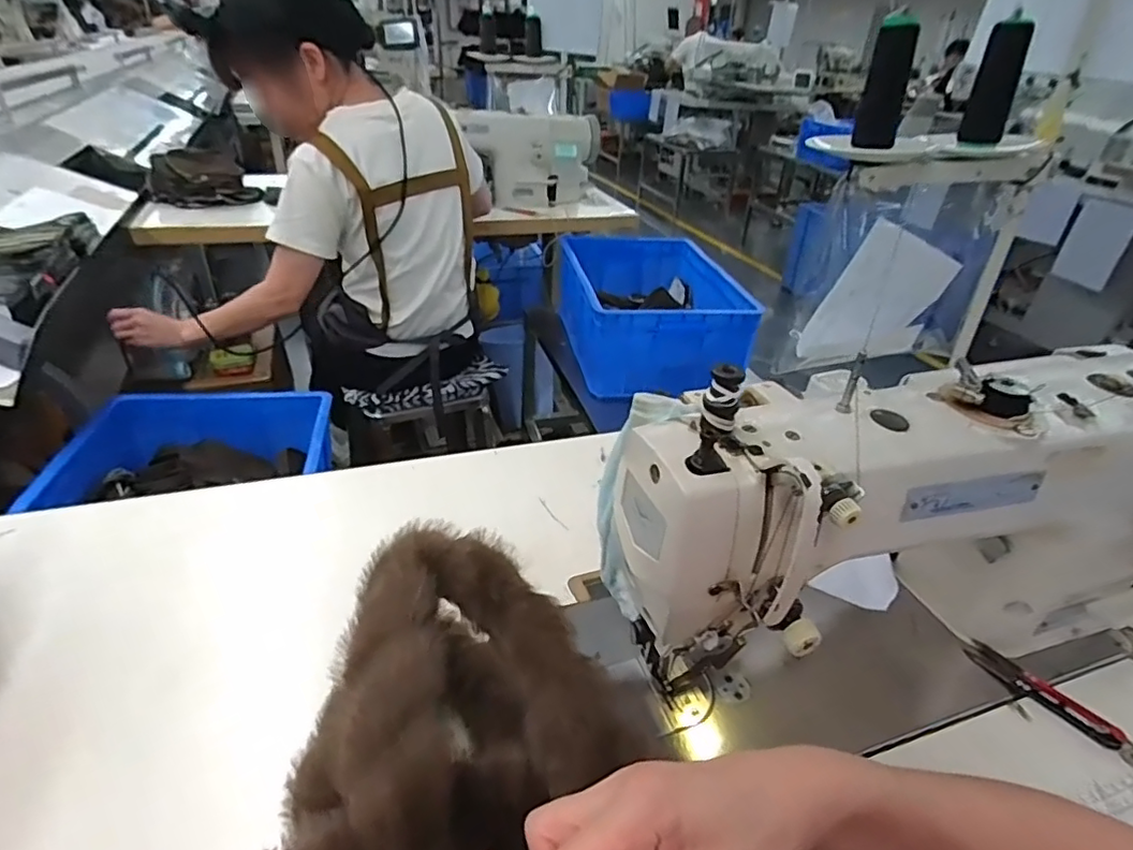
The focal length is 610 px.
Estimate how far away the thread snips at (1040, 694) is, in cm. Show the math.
Edges: (963, 647), (1126, 747)
Real size ~ 14.6 cm
Size in the image = sqrt((1126 - 963)**2 + (747 - 647)**2) = 191 px
Depth = focal length * real size / size in the image = 610 * 14.6 / 191 = 46.6 cm
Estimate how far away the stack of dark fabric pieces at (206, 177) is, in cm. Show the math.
Edges: (149, 191), (264, 191)
Real size ~ 27.3 cm
Size in the image = 264 - 149 = 115 px
Depth = focal length * real size / size in the image = 610 * 27.3 / 115 = 144.8 cm
